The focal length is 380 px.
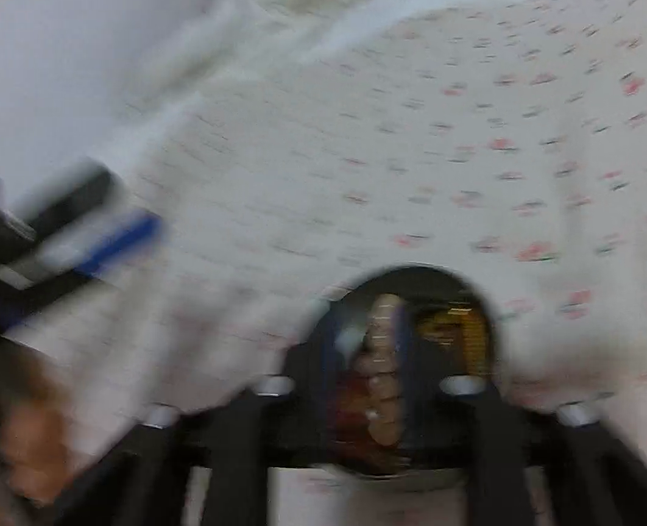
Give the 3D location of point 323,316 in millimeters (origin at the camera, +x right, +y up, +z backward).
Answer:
(0, -25, -176)

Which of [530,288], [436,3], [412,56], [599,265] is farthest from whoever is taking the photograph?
[436,3]

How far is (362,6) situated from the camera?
0.53 metres

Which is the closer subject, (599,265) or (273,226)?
(599,265)

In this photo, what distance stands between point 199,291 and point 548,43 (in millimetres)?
380

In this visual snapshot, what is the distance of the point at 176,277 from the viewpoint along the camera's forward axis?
0.39 metres

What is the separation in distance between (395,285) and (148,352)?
292 mm

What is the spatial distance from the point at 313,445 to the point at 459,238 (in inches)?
6.26

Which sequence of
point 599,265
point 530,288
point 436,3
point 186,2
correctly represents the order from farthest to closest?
point 186,2, point 436,3, point 530,288, point 599,265

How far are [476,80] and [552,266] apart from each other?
0.19 m

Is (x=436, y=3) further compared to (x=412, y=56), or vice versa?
(x=436, y=3)

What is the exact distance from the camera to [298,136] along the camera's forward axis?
0.39 metres

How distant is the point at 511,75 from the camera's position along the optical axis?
0.24m

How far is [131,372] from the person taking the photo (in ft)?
1.14

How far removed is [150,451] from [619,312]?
16.9cm

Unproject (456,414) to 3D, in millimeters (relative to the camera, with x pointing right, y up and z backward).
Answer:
(31, -37, -81)

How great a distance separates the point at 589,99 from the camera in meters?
0.18

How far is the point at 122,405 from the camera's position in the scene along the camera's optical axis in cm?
32.3

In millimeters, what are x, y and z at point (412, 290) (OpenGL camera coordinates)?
(40, -13, -167)

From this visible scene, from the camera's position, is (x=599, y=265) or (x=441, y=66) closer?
(x=599, y=265)

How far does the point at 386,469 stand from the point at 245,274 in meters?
0.22

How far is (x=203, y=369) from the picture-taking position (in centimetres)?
28.4

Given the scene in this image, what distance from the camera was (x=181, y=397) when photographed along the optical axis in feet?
0.93
